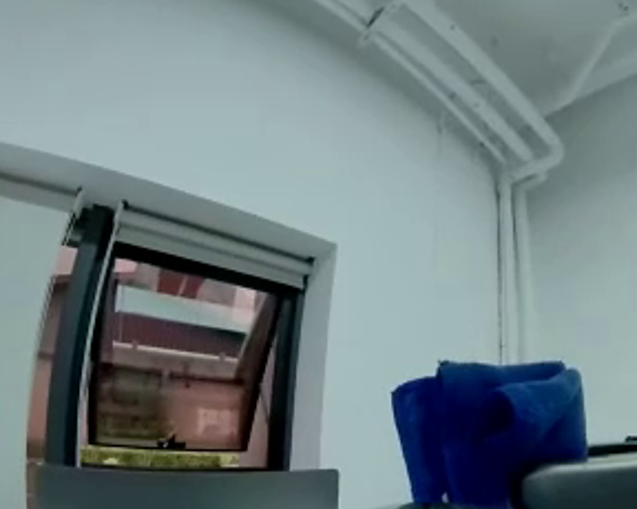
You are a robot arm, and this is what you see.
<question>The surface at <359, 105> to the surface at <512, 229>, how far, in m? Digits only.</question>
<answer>1.138</answer>
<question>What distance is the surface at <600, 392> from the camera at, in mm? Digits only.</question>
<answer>1160</answer>
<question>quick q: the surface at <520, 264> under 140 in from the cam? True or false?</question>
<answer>True</answer>
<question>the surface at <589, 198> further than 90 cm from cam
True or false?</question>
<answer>True</answer>
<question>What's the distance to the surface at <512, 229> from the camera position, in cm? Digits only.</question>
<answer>185.0</answer>
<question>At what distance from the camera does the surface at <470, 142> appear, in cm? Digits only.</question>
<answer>193.8</answer>
